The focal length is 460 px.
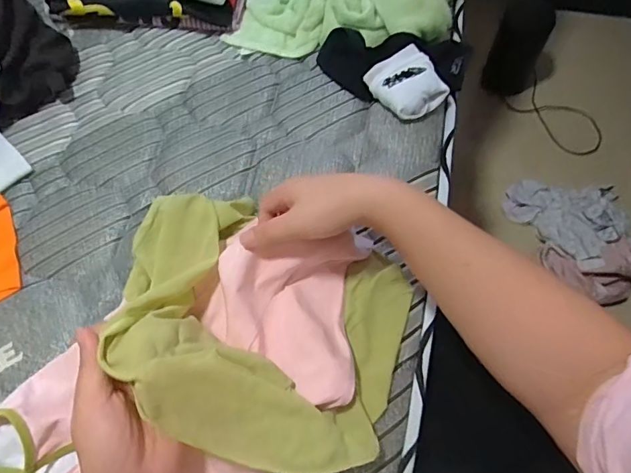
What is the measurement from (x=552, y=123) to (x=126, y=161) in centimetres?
113.3

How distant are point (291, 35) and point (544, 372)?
0.541 meters

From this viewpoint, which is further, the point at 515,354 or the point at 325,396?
the point at 325,396

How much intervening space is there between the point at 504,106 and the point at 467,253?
109.0 cm

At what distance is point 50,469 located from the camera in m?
0.414

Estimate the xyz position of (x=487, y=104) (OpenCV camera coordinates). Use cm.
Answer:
(48.8, -37.5, 133.2)

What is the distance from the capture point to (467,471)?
0.504m

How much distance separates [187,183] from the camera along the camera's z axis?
1.824 ft

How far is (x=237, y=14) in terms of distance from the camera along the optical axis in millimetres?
672

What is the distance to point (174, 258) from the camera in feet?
1.554

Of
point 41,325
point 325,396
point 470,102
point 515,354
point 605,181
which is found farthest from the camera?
point 470,102

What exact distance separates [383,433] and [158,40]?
60.6 centimetres

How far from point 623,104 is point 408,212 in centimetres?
125.8

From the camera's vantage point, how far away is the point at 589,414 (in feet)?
1.038

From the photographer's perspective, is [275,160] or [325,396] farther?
[275,160]

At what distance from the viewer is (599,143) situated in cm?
122.4

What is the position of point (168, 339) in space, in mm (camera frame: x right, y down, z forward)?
(-115, 81, 362)

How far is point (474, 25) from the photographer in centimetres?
131.8

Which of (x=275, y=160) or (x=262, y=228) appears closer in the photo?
(x=262, y=228)

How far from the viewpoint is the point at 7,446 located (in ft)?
1.414

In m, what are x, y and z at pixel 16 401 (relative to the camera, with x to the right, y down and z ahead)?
(-0.274, 0.151, 0.420)

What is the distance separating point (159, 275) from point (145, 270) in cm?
2.1

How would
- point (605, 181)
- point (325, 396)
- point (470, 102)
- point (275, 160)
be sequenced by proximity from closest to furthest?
point (325, 396) → point (275, 160) → point (605, 181) → point (470, 102)
